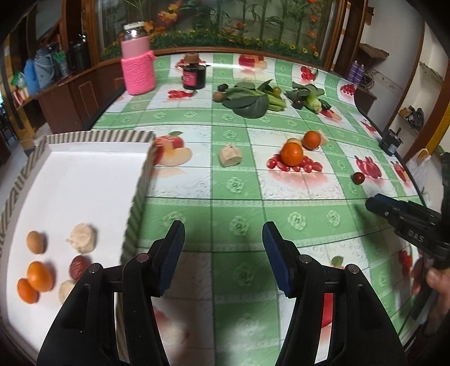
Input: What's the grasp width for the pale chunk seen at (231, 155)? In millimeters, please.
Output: ~27 mm
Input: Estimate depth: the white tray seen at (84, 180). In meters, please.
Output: ~0.177 m
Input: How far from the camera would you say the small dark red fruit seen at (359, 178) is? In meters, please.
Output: ~0.219 m
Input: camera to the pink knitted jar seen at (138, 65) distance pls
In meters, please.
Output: ~0.284 m
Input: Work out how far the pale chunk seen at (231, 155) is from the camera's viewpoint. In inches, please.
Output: ~8.1 in
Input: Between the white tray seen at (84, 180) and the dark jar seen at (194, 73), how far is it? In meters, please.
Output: ~0.316 m
